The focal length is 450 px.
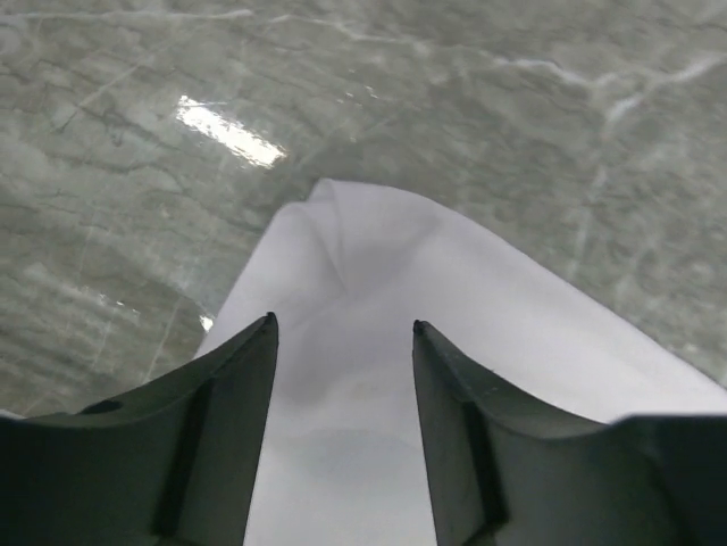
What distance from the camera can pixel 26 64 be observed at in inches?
6.58

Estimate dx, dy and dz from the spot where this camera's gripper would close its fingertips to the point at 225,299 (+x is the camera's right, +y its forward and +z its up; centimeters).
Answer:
(-5.4, 4.7, 0.7)

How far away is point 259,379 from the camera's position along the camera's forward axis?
4.76 inches

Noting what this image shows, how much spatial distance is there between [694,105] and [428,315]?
0.166 meters

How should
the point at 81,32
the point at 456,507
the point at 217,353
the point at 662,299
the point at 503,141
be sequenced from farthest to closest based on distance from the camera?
1. the point at 662,299
2. the point at 503,141
3. the point at 81,32
4. the point at 217,353
5. the point at 456,507

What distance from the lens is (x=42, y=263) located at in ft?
0.595

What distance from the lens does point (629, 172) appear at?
0.216m

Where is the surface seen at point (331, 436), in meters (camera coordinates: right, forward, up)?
(-0.015, 0.218, -0.078)

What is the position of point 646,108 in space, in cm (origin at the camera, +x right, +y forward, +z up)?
(13.7, 21.1, 8.0)

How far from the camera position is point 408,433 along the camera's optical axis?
224mm

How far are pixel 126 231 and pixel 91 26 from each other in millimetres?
79

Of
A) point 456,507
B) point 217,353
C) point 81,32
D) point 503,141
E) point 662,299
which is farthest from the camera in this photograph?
point 662,299

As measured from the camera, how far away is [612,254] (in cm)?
22.3

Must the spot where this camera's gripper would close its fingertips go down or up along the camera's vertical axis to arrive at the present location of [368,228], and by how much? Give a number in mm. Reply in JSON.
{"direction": "up", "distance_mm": 39}

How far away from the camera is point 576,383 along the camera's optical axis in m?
0.235

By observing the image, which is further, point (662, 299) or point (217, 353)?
point (662, 299)

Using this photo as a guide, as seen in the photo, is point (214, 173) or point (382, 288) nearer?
point (214, 173)

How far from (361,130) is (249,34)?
0.058m

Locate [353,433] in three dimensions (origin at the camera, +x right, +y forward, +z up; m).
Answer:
(-0.004, 0.219, -0.078)

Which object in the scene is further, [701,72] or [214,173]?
[701,72]

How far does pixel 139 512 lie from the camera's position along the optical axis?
0.205ft

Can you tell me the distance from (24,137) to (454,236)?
18.2 centimetres

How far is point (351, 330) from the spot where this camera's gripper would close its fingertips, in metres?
0.060

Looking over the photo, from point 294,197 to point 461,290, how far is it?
0.090 m

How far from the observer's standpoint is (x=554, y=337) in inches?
8.94

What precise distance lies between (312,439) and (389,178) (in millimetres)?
130

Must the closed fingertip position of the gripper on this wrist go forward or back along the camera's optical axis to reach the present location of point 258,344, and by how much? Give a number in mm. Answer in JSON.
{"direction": "back", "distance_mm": 30}
